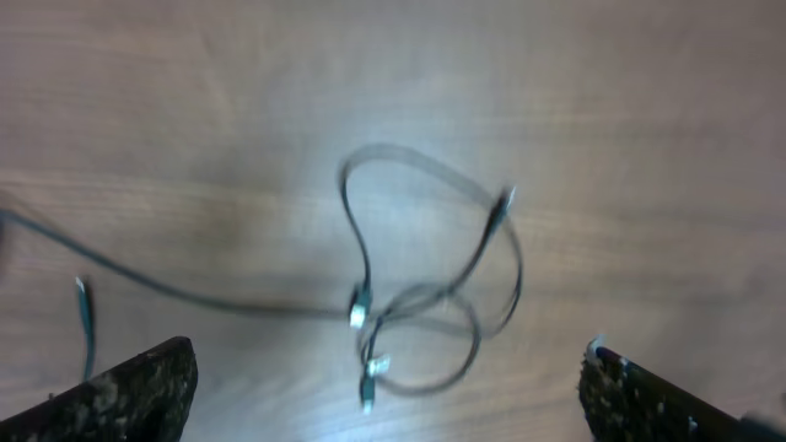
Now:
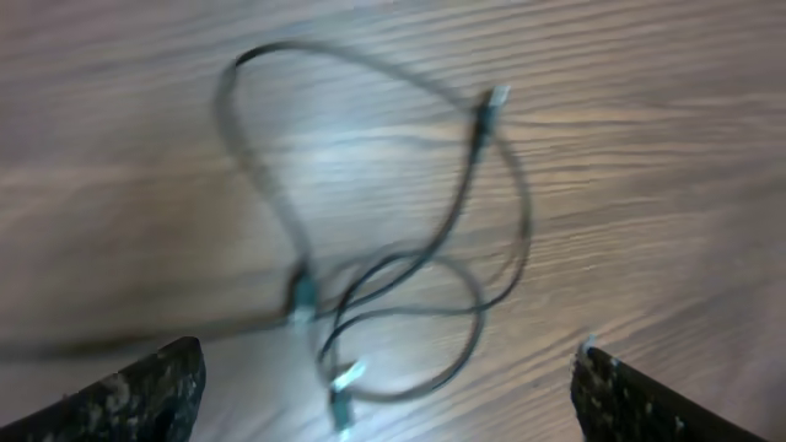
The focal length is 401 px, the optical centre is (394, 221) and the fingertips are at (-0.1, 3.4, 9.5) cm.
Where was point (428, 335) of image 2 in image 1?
[437, 349]
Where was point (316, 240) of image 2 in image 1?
[375, 270]
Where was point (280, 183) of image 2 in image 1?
[359, 229]
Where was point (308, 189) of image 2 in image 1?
[375, 237]
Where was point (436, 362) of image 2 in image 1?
[439, 372]
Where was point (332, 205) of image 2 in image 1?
[390, 249]
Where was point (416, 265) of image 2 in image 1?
[439, 299]
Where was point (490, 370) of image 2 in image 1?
[477, 389]
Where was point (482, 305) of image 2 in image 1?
[480, 335]
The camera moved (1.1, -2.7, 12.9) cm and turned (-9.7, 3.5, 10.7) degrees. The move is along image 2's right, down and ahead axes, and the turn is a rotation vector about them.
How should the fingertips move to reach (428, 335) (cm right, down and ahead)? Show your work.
Match in image 1: (437, 349)
Lens distortion: small
Without the rotation = (437, 349) rotated by (9.7, -3.5, -10.7) degrees = (427, 270)
Shift in y = 270 − 335 = -65 px
Pixels from centre = 270 − 221 = 49 px
Depth = (focal length × move down − pixels from centre × move ahead) ÷ shift = (401 × (-2.7) − 49 × 12.9) ÷ (-65) = (-1082.7 − 632.1) ÷ (-65) = -1714.8 ÷ (-65) = 26.4 cm
Right of the camera = (x − centre x) × depth ÷ focal length = (428 − 394) × 26.4 ÷ 401 = 2.2 cm
Down from the camera = (y − centre y) × depth ÷ focal length = (335 − 221) × 26.4 ÷ 401 = 7.5 cm
Offset = (right, down, depth) − fingertips = (2.2, 7.5, 26.4) − (-0.1, 3.4, 9.5) = (2.3, 4.1, 16.9) cm
Between the fingers? no
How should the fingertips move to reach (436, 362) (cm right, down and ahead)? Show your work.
Match in image 1: (439, 372)
Lens distortion: small
Without the rotation = (439, 372) rotated by (9.7, -3.5, -10.7) degrees = (433, 290)
Shift in y = 290 − 362 = -72 px
Pixels from centre = 290 − 221 = 69 px
Depth = (focal length × move down − pixels from centre × move ahead) ÷ shift = (401 × (-2.7) − 69 × 12.9) ÷ (-72) = (-1082.7 − 890.1) ÷ (-72) = -1972.8 ÷ (-72) = 27.4 cm
Right of the camera = (x − centre x) × depth ÷ focal length = (436 − 394) × 27.4 ÷ 401 = 2.9 cm
Down from the camera = (y − centre y) × depth ÷ focal length = (362 − 221) × 27.4 ÷ 401 = 9.6 cm
Offset = (right, down, depth) − fingertips = (2.9, 9.6, 27.4) − (-0.1, 3.4, 9.5) = (3.0, 6.2, 17.9) cm
Between the fingers? no
